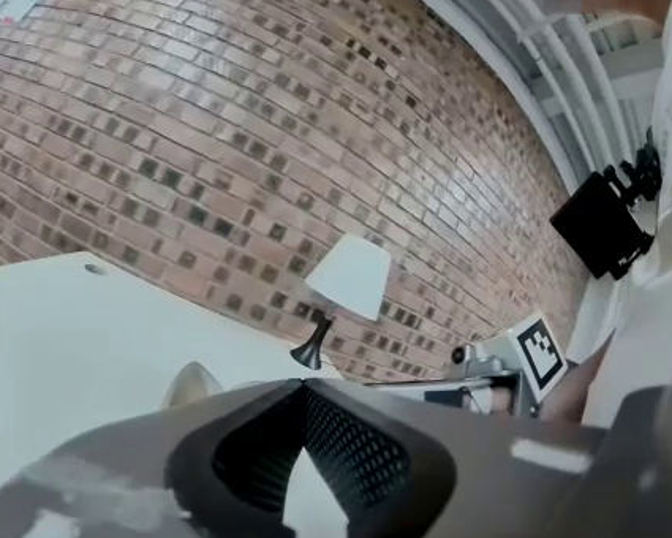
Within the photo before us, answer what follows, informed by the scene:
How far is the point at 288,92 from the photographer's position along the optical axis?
59.6 cm

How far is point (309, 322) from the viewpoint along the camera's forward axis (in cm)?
73.1

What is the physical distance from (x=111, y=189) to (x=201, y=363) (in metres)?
0.529

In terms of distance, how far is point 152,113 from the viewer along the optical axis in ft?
1.485

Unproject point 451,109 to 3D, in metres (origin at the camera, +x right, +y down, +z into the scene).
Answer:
(0.498, -0.639, 0.846)

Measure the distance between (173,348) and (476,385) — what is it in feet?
1.453

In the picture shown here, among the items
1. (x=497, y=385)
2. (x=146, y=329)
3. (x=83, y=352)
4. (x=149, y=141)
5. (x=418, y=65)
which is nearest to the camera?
(x=497, y=385)

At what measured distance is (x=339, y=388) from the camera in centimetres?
9.9

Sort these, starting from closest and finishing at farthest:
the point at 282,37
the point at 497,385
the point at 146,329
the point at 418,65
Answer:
the point at 497,385, the point at 146,329, the point at 282,37, the point at 418,65

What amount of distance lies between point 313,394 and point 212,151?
0.664 m

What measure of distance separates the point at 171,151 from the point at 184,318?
1.466 ft

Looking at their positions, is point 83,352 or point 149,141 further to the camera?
point 149,141

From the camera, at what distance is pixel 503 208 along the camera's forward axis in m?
1.038

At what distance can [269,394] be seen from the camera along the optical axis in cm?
9.0

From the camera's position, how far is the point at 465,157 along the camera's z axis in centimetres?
90.0

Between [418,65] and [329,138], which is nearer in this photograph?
[329,138]

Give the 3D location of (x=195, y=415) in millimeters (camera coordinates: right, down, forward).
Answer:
(-46, 51, 66)

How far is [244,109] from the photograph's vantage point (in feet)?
1.825

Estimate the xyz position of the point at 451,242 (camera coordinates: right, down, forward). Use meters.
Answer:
(0.457, -0.099, 0.918)

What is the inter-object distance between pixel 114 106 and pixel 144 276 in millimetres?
501

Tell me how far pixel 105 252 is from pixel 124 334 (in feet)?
1.156

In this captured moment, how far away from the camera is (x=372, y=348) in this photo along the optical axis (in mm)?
841

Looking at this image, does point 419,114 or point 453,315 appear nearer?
point 419,114
